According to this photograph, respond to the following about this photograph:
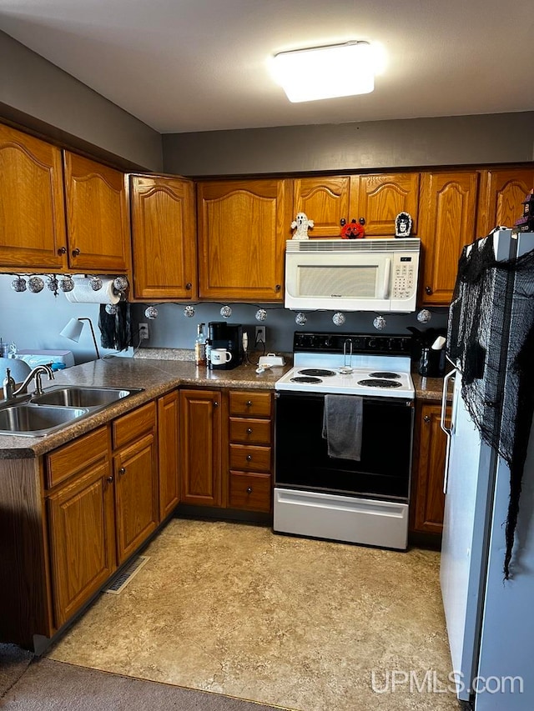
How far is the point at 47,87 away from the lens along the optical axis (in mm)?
2055

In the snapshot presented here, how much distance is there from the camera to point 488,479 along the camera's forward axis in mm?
1500

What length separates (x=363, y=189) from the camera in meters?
2.82

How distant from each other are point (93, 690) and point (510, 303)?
1.96 m

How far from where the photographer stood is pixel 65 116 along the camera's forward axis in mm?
2174

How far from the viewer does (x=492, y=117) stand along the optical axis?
2605 mm

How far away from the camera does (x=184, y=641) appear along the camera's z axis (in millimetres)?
1951

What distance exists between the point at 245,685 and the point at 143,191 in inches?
104

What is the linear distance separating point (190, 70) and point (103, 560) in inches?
88.6

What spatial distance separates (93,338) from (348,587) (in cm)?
237

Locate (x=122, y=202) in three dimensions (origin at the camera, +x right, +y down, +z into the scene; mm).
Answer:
(-885, -939, 2879)

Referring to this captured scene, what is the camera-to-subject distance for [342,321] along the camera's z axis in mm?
3078

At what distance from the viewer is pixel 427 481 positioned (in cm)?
257

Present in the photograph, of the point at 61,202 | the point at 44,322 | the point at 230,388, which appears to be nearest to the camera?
the point at 61,202

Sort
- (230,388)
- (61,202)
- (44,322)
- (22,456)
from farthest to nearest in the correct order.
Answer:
(44,322) > (230,388) > (61,202) > (22,456)

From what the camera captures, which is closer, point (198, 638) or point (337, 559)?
point (198, 638)

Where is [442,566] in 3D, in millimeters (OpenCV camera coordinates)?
(818, 983, 2191)

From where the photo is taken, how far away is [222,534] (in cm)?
281

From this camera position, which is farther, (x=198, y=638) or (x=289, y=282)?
(x=289, y=282)

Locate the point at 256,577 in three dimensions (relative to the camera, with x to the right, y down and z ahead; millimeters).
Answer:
(-53, 1129, 2395)

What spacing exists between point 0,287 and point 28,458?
2.34m

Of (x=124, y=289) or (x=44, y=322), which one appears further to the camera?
(x=44, y=322)

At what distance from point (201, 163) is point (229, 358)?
1249 mm
